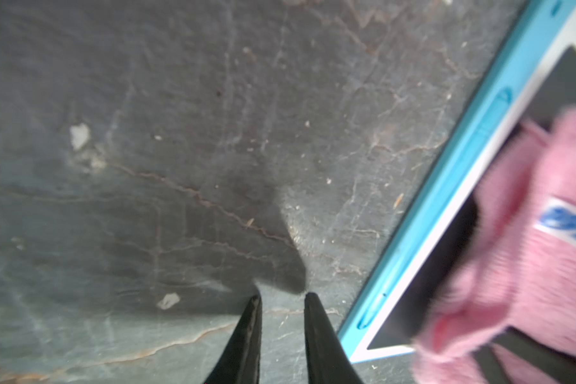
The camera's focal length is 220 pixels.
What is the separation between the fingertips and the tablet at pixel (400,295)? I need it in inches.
About 2.9in
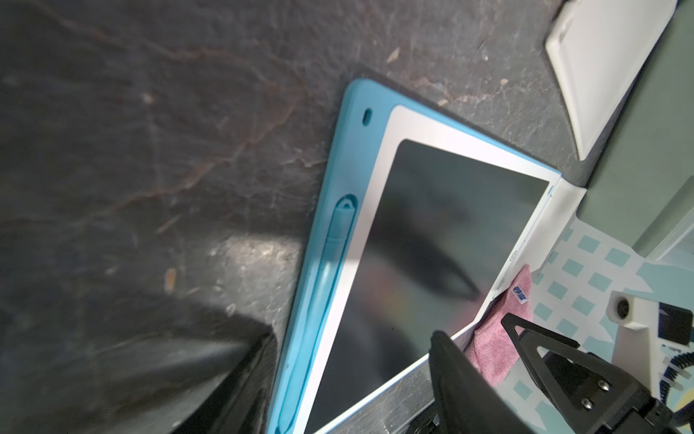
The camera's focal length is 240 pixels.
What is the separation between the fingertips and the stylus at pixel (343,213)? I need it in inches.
About 2.0in
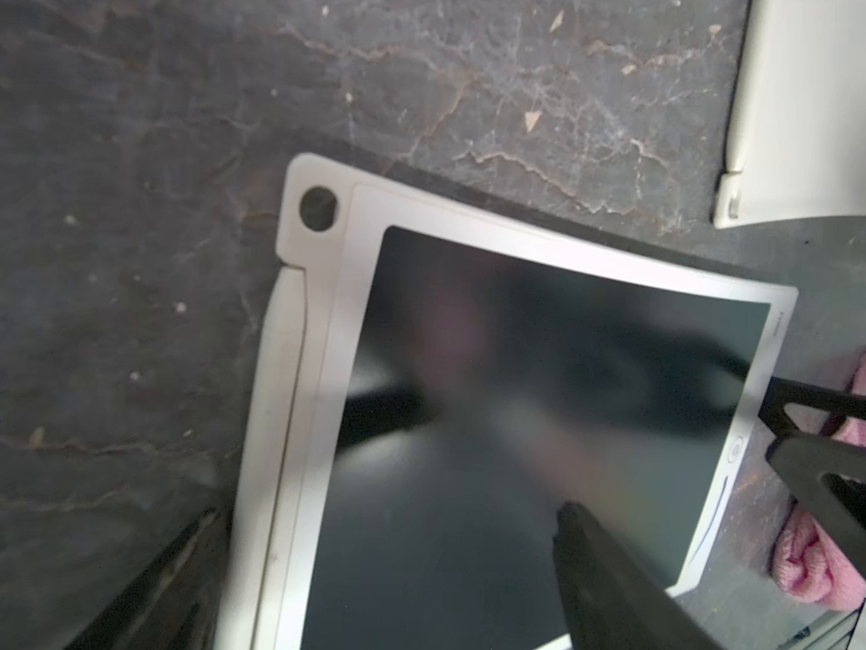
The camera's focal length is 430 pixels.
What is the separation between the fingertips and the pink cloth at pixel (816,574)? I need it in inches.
About 14.3in
